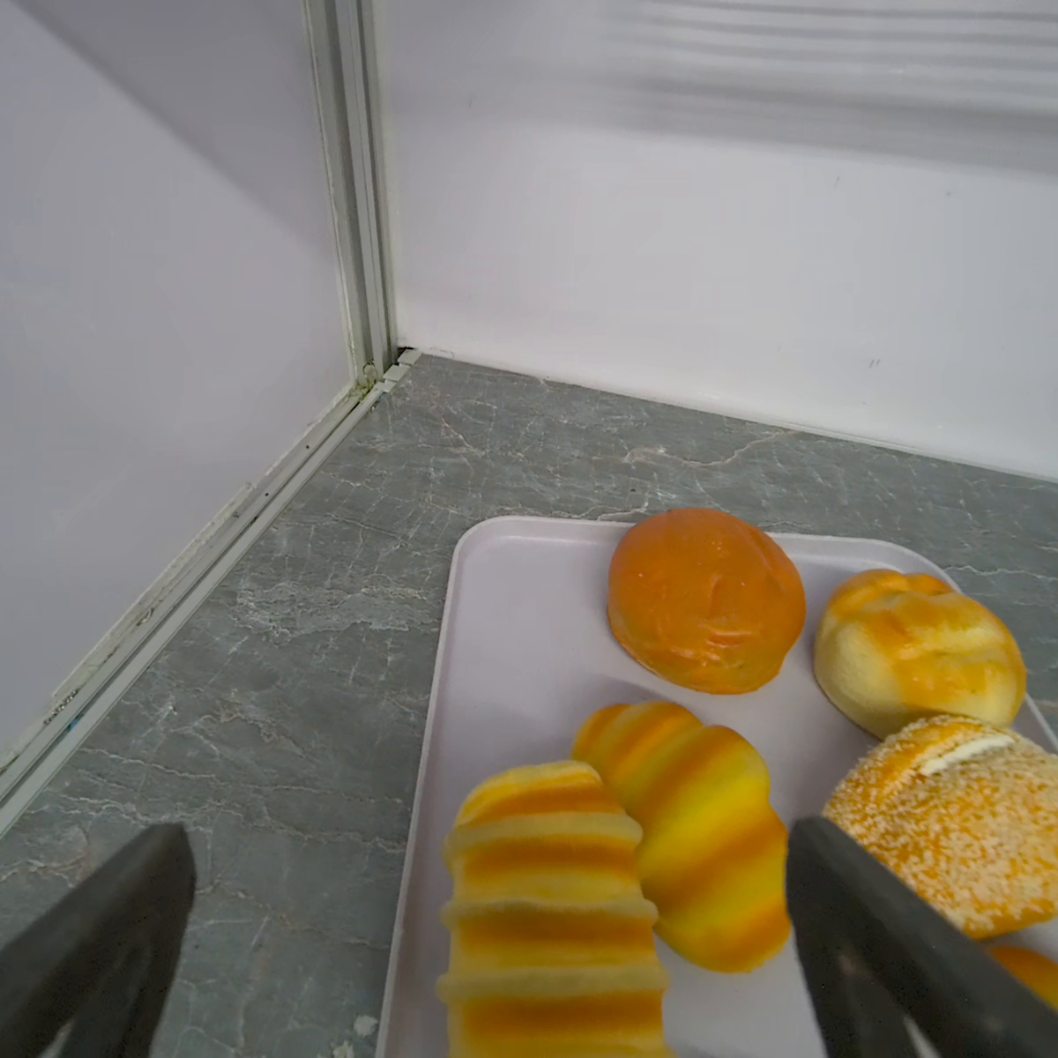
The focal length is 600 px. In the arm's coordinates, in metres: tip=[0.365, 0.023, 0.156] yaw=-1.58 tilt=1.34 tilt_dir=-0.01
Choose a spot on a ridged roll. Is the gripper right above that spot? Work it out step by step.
Ridged roll: at (545, 907)
Spot straight below the gripper: (463, 1038)
Offset right in the picture ≈ 0.024 m
Offset up in the picture ≈ 0.025 m
Picture right, in the arm's axes = (cos(yaw), sin(yaw)) = (cos(-1.58), sin(-1.58)) = (-0.009, -1.000)
Picture up, in the arm's axes = (-sin(yaw), cos(yaw)) = (1.000, -0.009)
Move = offset right · picture right + offset up · picture up = 0.024 · (-0.009, -1.000) + 0.025 · (1.000, -0.009) = (0.025, -0.024) m
New position = tip + move = (0.365, 0.023) + (0.025, -0.024) = (0.390, -0.001) m
Distance to move = √(0.025² + (-0.024)²) = 0.035 m
Lined up (within 0.02 m)? 0.035 ≥ 0.02, so no
